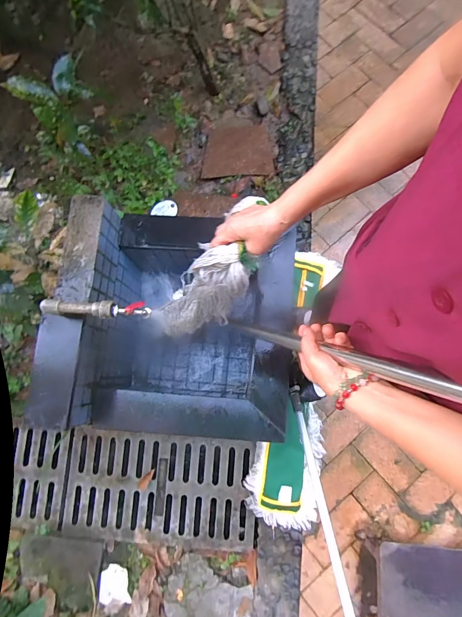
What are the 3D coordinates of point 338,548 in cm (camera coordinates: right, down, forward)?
(35.8, 80.1, 110.0)

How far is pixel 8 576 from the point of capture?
3.633 feet

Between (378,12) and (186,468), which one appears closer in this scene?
(186,468)

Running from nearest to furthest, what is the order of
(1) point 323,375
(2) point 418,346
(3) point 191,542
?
(2) point 418,346, (1) point 323,375, (3) point 191,542

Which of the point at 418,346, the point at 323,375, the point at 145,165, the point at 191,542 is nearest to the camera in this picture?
the point at 418,346

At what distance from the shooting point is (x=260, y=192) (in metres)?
1.406

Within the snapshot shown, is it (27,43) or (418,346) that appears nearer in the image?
(418,346)

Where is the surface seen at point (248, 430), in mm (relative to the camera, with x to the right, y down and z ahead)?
(46, 327, 886)

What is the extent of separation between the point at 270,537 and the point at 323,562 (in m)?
0.183

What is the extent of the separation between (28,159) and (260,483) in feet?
5.189

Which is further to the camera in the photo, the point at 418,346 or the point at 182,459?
the point at 182,459

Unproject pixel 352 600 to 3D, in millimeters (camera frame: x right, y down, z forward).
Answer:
(396, 953, 1078)

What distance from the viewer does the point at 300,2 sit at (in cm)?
157.1

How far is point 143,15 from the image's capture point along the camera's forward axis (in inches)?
43.88

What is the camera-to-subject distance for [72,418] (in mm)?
788

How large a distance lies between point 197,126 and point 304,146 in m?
0.472

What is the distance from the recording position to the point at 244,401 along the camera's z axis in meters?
0.935

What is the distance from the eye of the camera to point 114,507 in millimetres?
1156

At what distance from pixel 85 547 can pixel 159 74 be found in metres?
1.921

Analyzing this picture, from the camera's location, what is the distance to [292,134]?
144.7 cm

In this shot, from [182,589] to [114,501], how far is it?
0.364 meters

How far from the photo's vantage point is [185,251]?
1.004 m

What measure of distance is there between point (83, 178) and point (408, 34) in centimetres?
162.1
